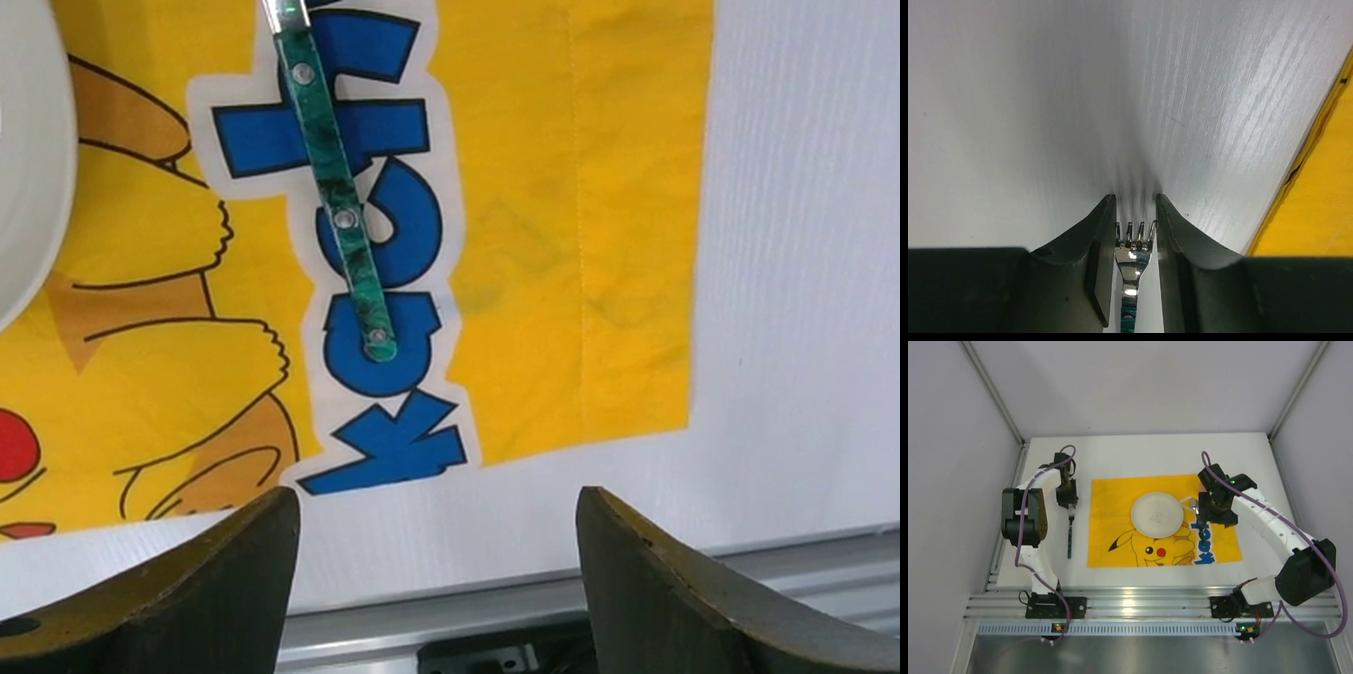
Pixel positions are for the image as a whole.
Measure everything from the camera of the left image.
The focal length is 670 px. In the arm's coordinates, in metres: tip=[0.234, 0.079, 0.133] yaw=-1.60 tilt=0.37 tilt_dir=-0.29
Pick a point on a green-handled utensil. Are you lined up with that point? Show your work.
Green-handled utensil: pixel (343, 210)
Where the gripper would land: (407, 303)
Gap right in the picture ≈ -0.021 m
Gap up in the picture ≈ 0.036 m
Picture right, in the arm's axes = (cos(yaw), sin(yaw)) = (cos(-1.60), sin(-1.60)) = (-0.029, -1.000)
Picture up, in the arm's axes = (-sin(yaw), cos(yaw)) = (1.000, -0.029)
Move = gap right · picture right + gap up · picture up = -0.021 · (-0.029, -1.000) + 0.036 · (1.000, -0.029) = (0.037, 0.020) m
Target = tip + move = (0.234, 0.079) + (0.037, 0.020) = (0.271, 0.099) m
Length of the move = √(0.037² + 0.020²) = 0.042 m
Lined up (within 0.02 m)? 0.042 ≥ 0.02, so no
